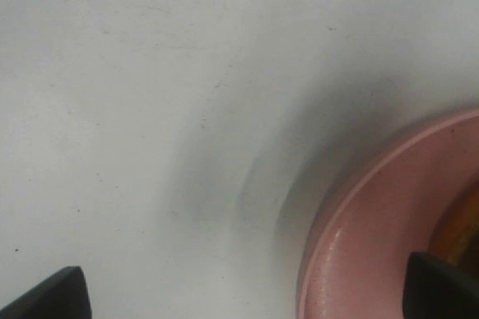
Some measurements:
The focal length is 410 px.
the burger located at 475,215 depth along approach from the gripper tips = 8.9 cm
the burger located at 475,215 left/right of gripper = right
